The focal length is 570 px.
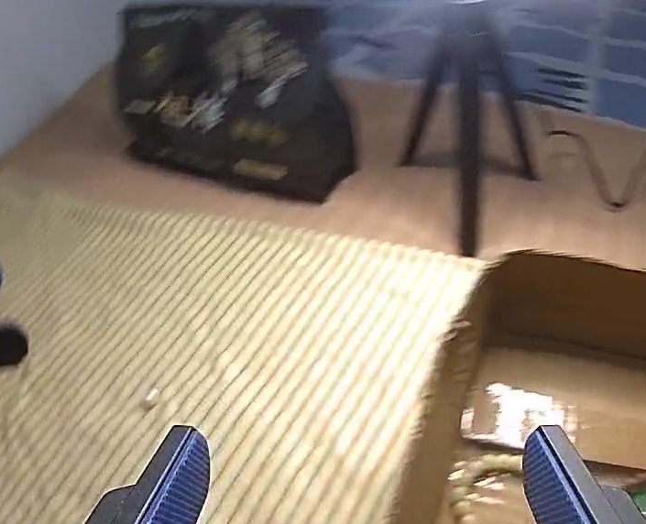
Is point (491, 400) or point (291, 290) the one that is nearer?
point (491, 400)

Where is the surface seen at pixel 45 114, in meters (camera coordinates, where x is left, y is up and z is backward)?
(0.366, 0.194, -0.661)

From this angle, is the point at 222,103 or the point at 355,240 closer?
the point at 355,240

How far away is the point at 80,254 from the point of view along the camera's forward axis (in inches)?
17.09

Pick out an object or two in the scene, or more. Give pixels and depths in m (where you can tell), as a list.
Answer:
- box wall (423, 457): 0.223 m
- pale bead bracelet (487, 512)

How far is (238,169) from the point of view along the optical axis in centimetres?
47.1

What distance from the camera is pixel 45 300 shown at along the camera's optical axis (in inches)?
15.72

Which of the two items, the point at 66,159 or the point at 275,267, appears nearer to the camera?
the point at 275,267

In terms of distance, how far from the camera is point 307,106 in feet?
1.358

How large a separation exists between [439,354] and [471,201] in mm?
174

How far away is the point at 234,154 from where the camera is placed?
467 millimetres

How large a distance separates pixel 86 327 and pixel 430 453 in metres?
0.261

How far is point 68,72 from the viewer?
67.3 centimetres

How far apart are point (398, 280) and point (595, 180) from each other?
211 millimetres

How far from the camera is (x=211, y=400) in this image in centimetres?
31.6

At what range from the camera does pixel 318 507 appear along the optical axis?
26.0cm

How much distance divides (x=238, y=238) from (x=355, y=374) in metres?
0.156

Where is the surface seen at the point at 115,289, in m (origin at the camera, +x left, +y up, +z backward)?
(0.154, -0.019, -0.400)
